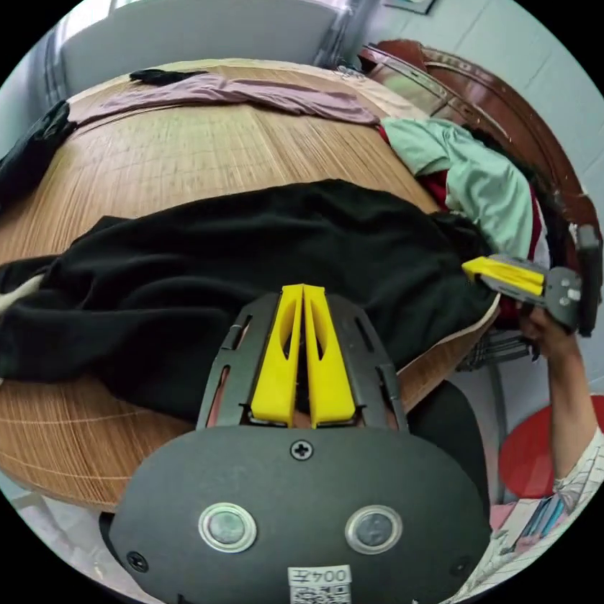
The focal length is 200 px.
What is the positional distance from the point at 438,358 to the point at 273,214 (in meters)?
0.345

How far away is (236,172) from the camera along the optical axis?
0.984 ft

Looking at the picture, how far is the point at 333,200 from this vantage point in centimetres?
29.2

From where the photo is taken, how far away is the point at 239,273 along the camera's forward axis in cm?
22.7

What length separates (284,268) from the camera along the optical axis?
24.7 cm

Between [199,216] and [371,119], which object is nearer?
[199,216]

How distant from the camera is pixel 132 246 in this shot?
0.631ft

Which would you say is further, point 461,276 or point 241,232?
point 461,276

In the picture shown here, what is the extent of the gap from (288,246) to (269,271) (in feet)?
0.140

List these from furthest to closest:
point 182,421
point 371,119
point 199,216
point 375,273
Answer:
point 371,119 → point 375,273 → point 199,216 → point 182,421

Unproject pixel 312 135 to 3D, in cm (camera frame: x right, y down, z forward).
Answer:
(2.9, -42.0, 41.0)

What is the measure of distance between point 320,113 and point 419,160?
33.3 centimetres

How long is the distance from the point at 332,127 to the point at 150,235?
1.883 feet

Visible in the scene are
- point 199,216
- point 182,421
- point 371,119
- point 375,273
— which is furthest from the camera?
point 371,119

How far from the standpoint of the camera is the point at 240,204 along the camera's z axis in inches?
9.80

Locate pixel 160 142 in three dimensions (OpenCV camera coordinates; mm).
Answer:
(-296, -329, 277)

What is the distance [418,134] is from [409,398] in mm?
725

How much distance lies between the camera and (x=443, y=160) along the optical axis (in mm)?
394

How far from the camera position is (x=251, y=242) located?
239mm

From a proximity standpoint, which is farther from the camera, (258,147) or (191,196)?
(258,147)

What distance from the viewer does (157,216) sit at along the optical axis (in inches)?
8.00

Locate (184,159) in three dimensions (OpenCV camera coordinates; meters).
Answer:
(-0.217, -0.260, 0.279)
